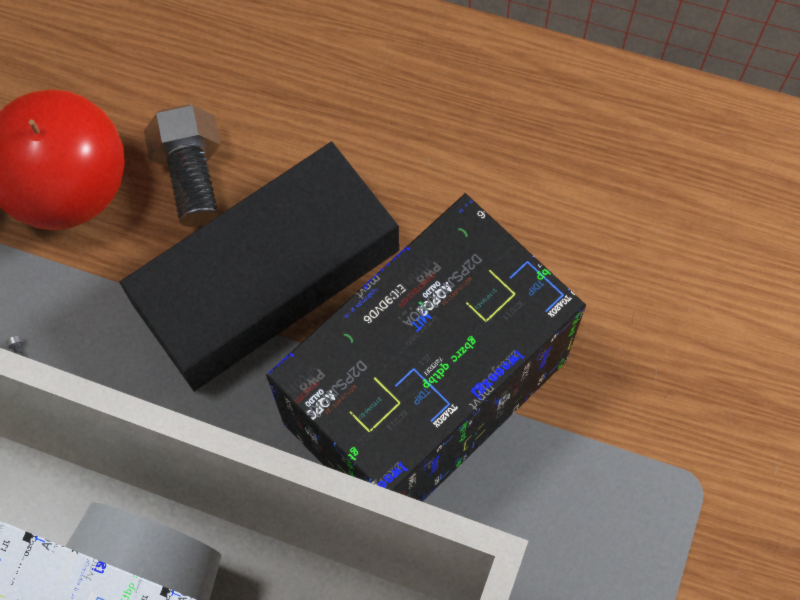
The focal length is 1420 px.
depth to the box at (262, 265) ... 66.4 cm
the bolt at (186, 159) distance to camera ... 69.5 cm
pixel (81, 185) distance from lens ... 66.5 cm
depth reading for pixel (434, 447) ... 58.2 cm
